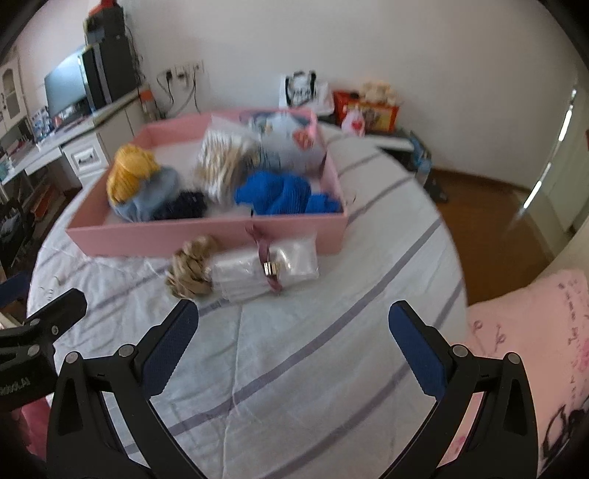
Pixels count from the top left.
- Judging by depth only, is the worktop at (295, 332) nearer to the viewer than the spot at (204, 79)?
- yes
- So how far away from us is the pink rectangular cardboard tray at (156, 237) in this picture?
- approximately 0.177 m
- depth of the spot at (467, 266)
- approximately 1.097 m
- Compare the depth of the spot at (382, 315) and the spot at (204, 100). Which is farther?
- the spot at (204, 100)
